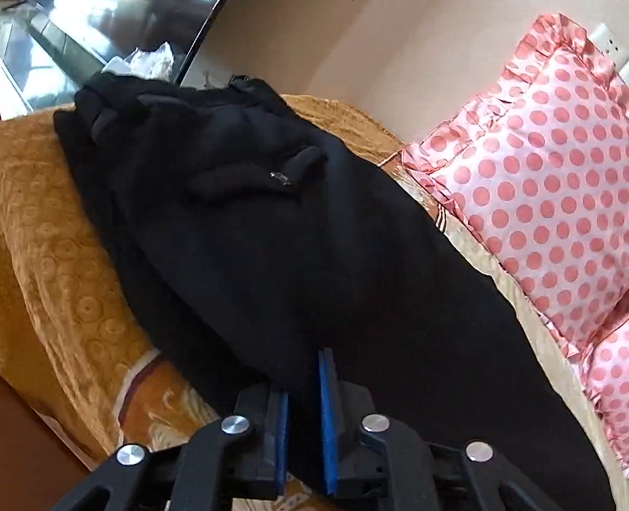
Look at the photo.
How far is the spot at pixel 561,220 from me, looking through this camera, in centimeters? It's roughly 42.3 centimeters from the lens.
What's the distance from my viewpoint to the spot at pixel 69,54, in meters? That's 0.722 meters.
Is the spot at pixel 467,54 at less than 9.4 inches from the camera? no
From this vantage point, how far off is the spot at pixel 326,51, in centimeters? The depth is 60.8 centimeters.
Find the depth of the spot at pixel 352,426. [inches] That's 3.0 inches.
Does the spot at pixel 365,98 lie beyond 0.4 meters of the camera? yes
